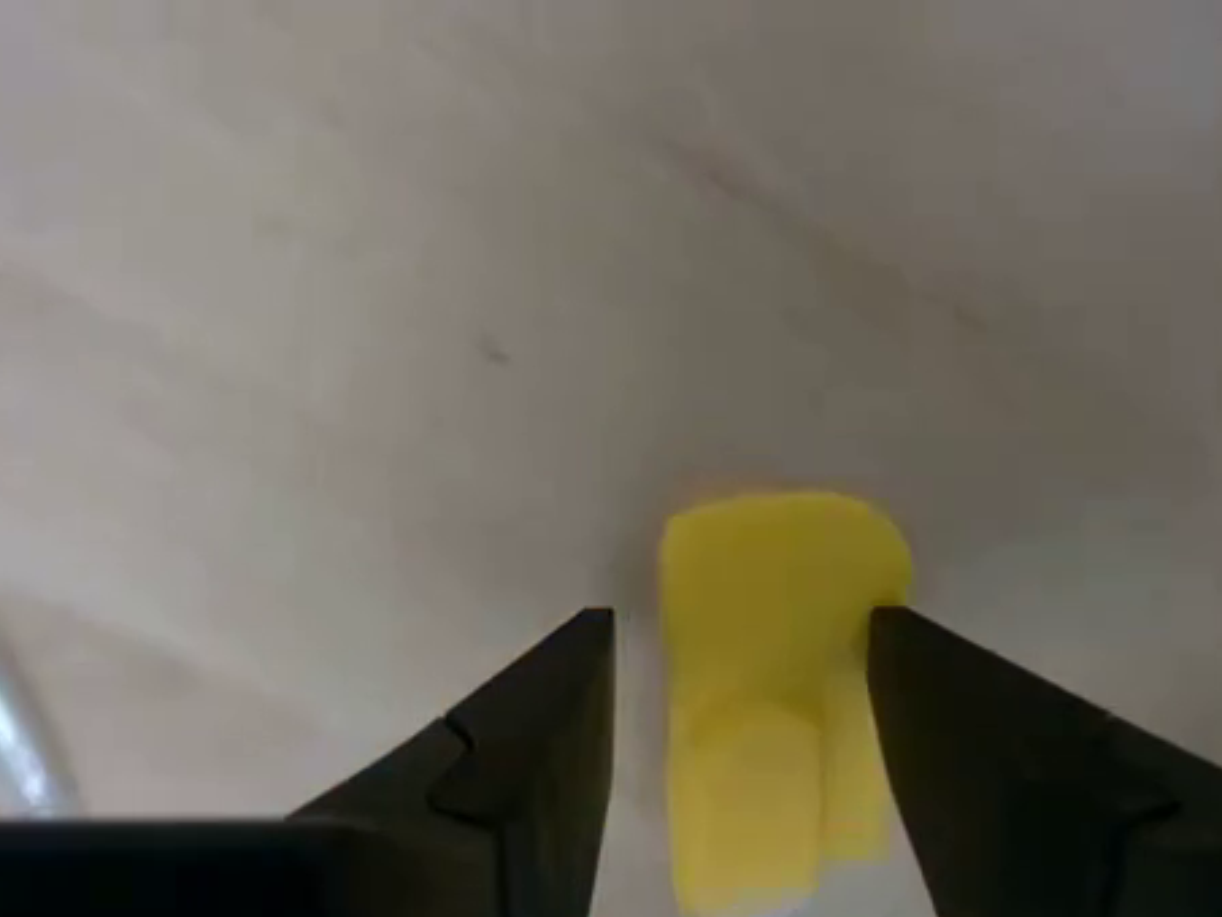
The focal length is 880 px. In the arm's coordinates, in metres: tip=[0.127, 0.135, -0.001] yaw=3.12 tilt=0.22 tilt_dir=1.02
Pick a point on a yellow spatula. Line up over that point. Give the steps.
Yellow spatula: pixel (774, 647)
Spot straight below the gripper: (740, 632)
Gap right in the picture ≈ 0.005 m
Gap up in the picture ≈ -0.002 m
Picture right, in the arm's axes = (cos(yaw), sin(yaw)) = (cos(3.12), sin(3.12)) = (-1.000, 0.022)
Picture up, in the arm's axes = (-sin(yaw), cos(yaw)) = (-0.022, -1.000)
Move = gap right × picture right + gap up × picture up = 0.005 × (-1.000, 0.022) + (-0.002) × (-0.022, -1.000) = (-0.005, 0.002) m
Target = tip + move = (0.127, 0.135) + (-0.005, 0.002) = (0.122, 0.137) m
Length of the move = √((-0.005)² + 0.002²) = 0.005 m
Lined up already (within 0.02 m)? 0.005 < 0.02, so yes
